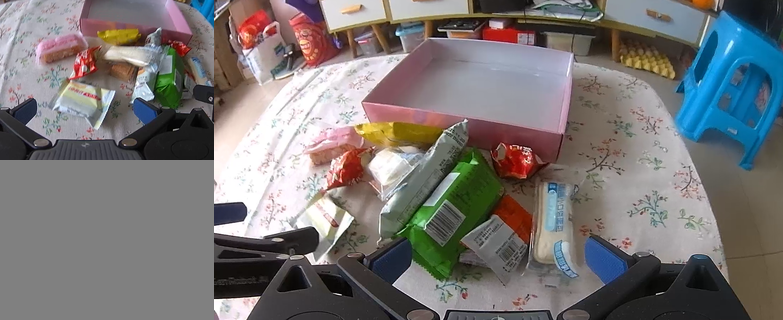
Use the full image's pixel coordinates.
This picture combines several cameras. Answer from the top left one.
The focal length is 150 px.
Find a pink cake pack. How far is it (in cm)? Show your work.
Position in the image: (60, 47)
Endpoints: (36, 55), (85, 40)
Size in pixels = sqrt((85 - 36)^2 + (55 - 40)^2) = 51 px
Actual size: about 9.7 cm
Depth = focal length * actual size / size in pixels = 150 * 9.7 / 51 = 28.5 cm
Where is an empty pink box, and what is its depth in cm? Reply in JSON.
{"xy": [98, 23], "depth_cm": 28.2}
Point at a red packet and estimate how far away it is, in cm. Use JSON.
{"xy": [85, 62], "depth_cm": 23.4}
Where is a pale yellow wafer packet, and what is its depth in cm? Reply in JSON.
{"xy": [84, 100], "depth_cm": 19.8}
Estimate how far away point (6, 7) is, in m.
0.42
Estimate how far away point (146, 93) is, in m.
0.19
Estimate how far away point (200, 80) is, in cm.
22.1
